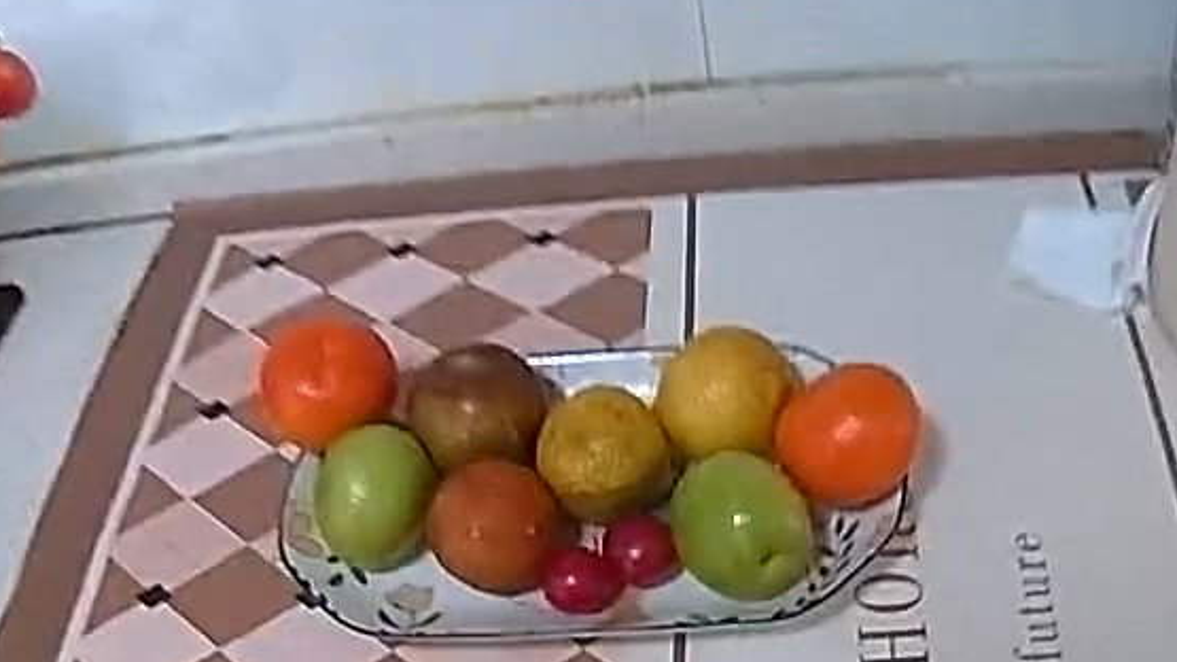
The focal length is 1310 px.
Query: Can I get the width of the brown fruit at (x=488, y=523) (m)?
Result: 0.055
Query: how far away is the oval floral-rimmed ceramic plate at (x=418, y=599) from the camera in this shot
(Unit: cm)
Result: 56.1
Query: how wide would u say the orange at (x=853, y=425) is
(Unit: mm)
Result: 61
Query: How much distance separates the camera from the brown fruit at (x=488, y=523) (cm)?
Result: 52.8
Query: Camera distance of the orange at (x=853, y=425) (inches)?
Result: 20.6
